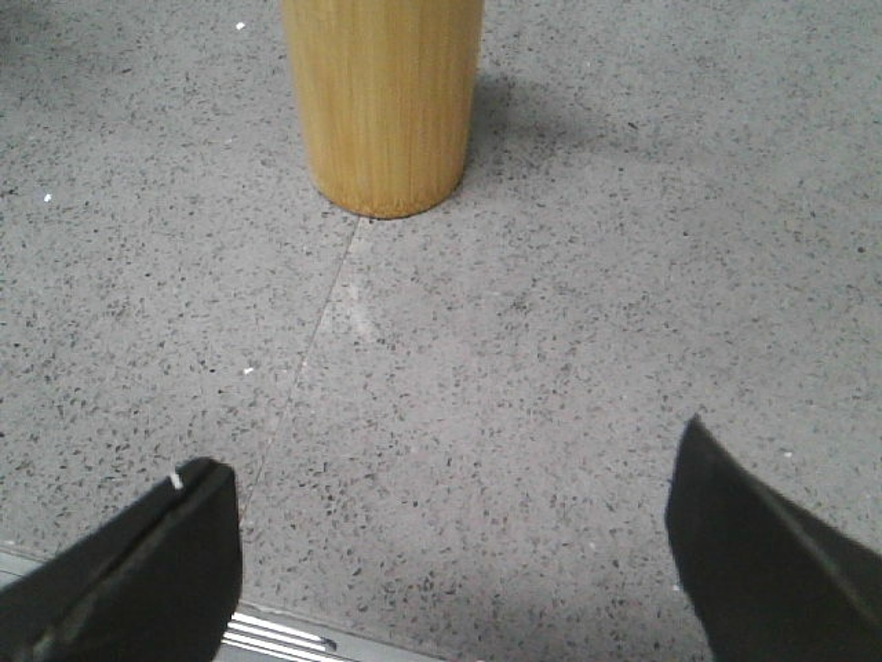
How far the fingers are from the bamboo cylinder at column 383, row 68? Round it.
7 inches
